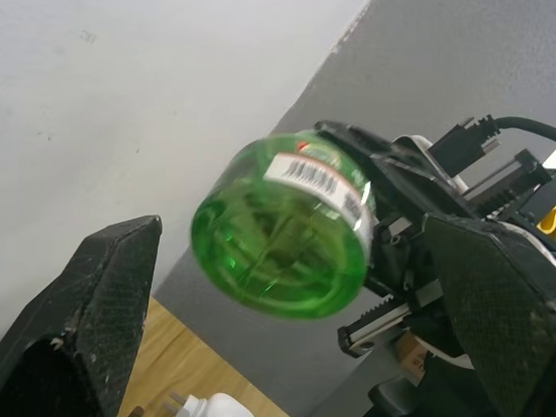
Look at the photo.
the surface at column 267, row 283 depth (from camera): 11.3 cm
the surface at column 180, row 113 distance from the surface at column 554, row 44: 61.0 cm
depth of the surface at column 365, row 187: 11.9 cm
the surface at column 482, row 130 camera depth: 19.5 cm
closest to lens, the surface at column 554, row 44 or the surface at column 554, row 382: the surface at column 554, row 382
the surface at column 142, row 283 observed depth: 9.0 cm
